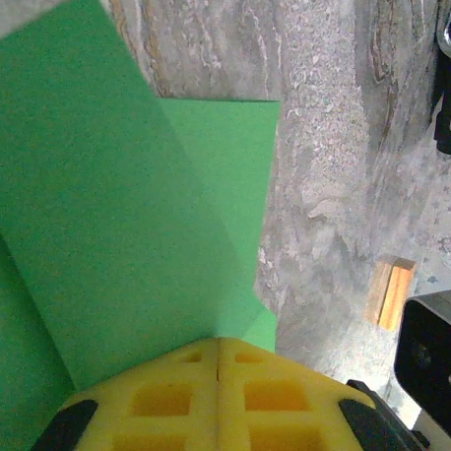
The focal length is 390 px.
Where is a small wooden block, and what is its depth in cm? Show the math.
Location: (392, 278)
Opposite edges: (378, 325), (397, 258)
Apparent span = sqrt((397 - 378)^2 + (325 - 258)^2) = 70 px
Actual span ≈ 6.3 cm
Distance from the camera = focal length * actual span / apparent span = 390 * 6.3 / 70 = 35.1 cm
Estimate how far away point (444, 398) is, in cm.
13.6
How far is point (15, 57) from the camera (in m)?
0.047
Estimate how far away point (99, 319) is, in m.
0.063
